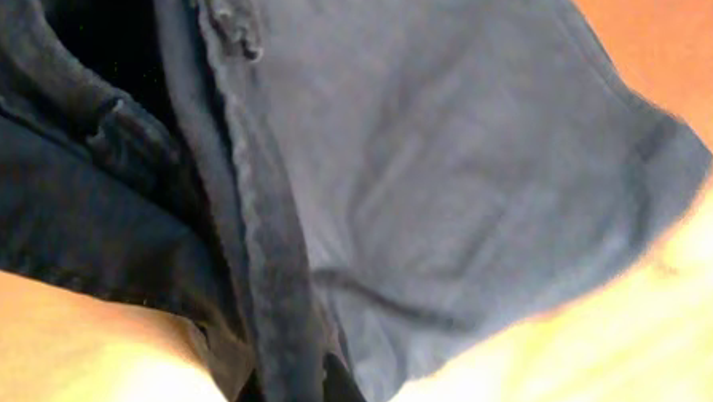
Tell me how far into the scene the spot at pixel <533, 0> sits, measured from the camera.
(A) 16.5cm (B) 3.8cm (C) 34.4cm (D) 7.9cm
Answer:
(C)
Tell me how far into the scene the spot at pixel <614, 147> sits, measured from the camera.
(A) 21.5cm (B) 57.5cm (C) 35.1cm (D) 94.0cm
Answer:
(C)
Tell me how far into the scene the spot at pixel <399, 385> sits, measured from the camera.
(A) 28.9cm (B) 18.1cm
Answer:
(A)
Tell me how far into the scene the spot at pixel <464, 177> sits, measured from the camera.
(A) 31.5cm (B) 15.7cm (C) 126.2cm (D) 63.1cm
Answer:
(A)
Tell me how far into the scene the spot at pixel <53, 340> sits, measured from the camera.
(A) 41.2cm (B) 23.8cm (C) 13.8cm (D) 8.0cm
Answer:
(B)
